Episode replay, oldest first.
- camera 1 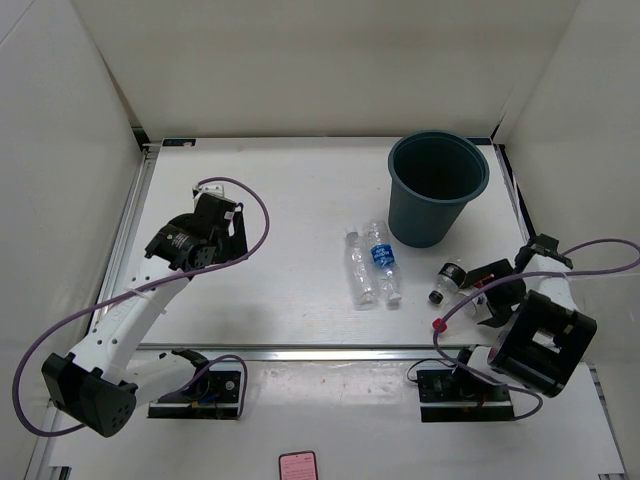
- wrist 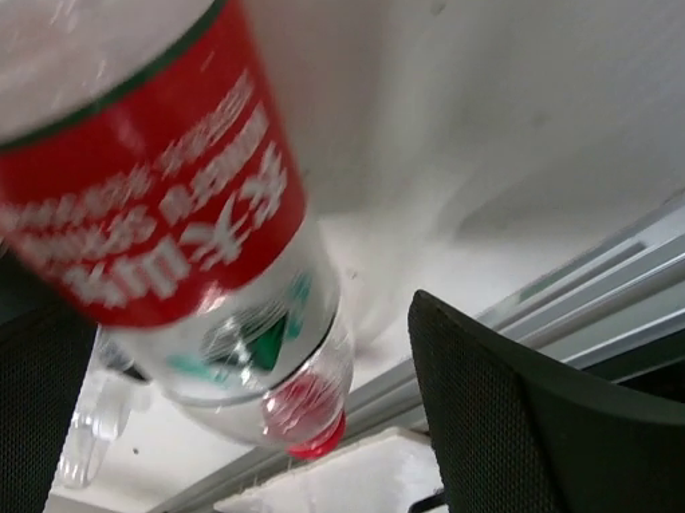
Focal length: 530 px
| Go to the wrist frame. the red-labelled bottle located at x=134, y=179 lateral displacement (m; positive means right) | -0.016 |
